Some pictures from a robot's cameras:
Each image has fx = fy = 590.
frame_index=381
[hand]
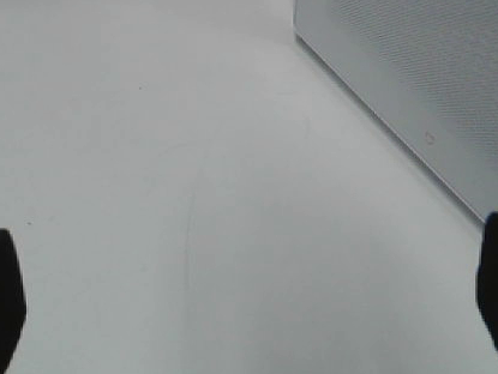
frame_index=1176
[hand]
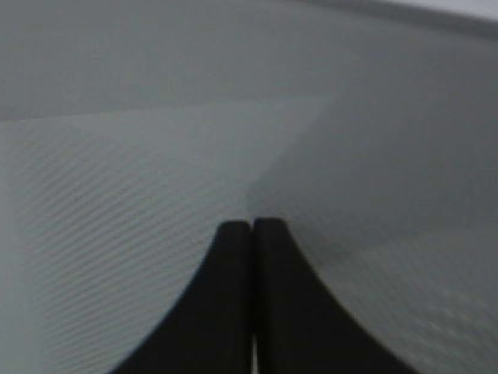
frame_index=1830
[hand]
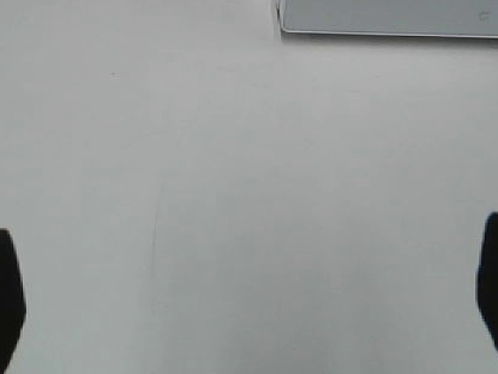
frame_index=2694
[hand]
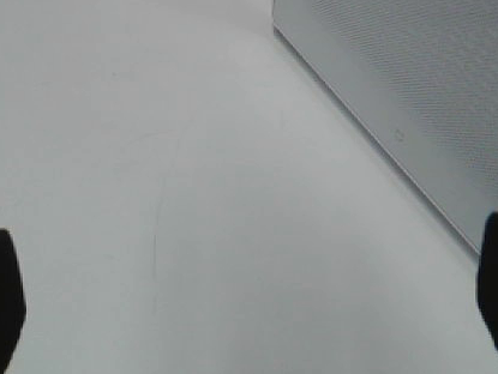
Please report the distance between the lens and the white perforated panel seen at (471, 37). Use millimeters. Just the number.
330
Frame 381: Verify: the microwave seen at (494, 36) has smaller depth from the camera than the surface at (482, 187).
yes
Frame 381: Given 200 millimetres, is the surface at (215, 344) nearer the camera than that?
no
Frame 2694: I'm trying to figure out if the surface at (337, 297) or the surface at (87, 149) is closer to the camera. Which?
surface at (337, 297)
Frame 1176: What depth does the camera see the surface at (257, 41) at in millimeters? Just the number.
108
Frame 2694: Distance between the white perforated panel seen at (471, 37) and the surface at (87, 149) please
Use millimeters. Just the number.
279
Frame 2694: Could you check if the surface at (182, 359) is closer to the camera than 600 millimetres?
yes
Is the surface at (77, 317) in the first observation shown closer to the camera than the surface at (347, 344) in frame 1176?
no
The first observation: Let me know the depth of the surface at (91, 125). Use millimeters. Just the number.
482
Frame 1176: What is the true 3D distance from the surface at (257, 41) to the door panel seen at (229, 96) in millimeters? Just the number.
13
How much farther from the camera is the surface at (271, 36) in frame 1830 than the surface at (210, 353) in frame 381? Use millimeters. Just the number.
158
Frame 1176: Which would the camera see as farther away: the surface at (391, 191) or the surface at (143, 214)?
surface at (143, 214)
